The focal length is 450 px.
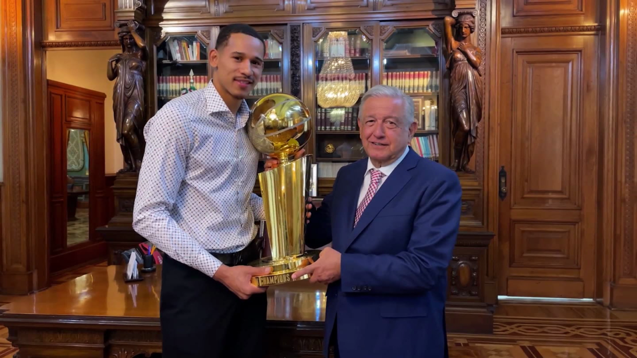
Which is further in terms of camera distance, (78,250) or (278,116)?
(78,250)

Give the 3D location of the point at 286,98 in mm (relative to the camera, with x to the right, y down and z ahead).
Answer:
(-100, -251, 1419)

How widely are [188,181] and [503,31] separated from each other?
3.71 metres

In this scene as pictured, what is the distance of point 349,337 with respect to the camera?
127cm

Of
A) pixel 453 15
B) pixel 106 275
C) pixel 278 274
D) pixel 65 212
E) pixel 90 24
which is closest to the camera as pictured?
pixel 278 274

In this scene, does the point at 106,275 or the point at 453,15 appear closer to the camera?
the point at 106,275

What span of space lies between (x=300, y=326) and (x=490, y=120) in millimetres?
3062

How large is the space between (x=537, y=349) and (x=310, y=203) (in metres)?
2.36

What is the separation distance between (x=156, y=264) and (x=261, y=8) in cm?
261

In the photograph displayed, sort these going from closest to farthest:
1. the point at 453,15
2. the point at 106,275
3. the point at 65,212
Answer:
the point at 106,275
the point at 453,15
the point at 65,212

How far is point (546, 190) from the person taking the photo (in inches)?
163

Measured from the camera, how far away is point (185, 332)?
4.11ft

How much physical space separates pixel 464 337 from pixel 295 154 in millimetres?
2551

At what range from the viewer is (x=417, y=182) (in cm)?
129

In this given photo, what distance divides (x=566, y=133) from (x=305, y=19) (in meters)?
2.55

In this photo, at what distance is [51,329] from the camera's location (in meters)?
1.57

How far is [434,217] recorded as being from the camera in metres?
1.24

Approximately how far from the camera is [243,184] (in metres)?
1.37

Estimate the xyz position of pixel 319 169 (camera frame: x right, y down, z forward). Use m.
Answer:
(0.01, -0.08, 4.15)

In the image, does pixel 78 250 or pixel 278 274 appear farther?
pixel 78 250

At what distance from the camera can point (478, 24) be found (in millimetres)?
3801

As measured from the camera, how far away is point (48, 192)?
14.7 ft

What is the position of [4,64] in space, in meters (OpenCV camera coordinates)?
(-2.90, -1.06, 4.20)
